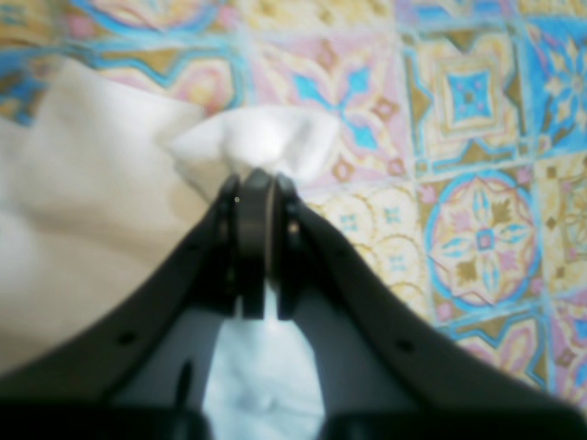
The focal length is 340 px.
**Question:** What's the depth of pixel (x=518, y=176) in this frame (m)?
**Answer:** 0.226 m

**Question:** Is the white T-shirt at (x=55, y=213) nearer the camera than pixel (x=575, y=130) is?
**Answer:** yep

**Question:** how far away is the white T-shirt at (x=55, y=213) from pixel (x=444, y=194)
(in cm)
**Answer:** 21.0 cm

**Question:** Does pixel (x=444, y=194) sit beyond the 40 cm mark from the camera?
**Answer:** nope

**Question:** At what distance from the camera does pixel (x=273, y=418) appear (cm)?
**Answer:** 16.3 cm

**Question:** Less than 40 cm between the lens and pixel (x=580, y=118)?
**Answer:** yep

